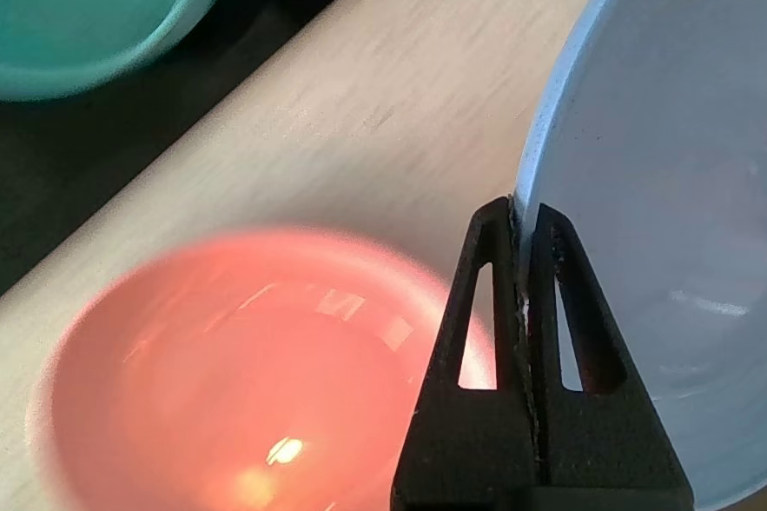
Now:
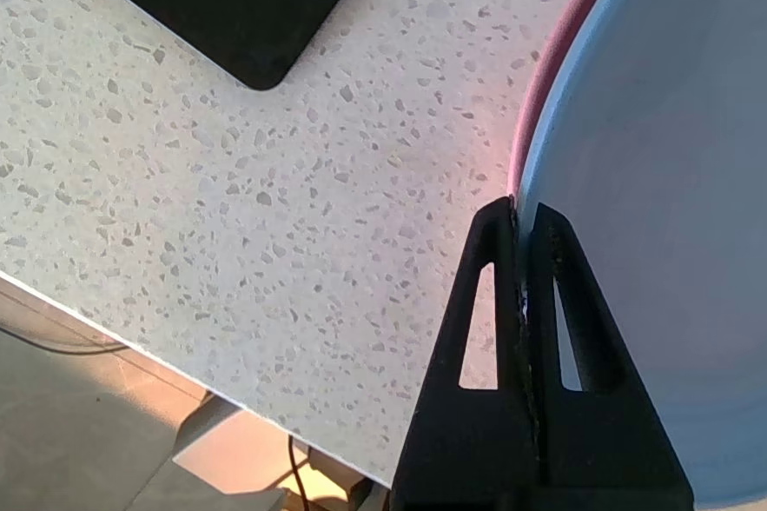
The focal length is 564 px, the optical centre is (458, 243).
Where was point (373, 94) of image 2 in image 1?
[21, 374]
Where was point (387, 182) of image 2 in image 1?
[31, 426]
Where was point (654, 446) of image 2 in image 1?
on the gripper
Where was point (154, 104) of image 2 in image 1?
out of view
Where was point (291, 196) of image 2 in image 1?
out of view
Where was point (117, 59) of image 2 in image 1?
out of view
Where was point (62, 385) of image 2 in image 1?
out of view
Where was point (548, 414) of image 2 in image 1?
on the gripper
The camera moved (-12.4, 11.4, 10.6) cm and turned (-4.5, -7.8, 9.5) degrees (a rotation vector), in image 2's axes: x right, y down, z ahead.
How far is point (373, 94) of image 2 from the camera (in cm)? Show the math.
Same point in image 1: (21, 374)
Lens distortion: small
With the camera's turn undone = (21, 374) rotated by (4.5, 7.8, -9.5) degrees = (159, 376)
Shift in y = 376 - 94 = 282 px
Pixels from centre = 376 - 243 = 133 px
Depth = (focal length * move down - pixels from centre * move ahead) / shift = (564 * 11.4 - 133 * 10.6) / 282 = (6429.6 - 1409.8) / 282 = 5019.8 / 282 = 17.8 cm
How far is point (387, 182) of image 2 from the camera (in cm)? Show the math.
Same point in image 1: (31, 426)
Lens distortion: too large to triangulate
Depth by eye: about 18.5 cm
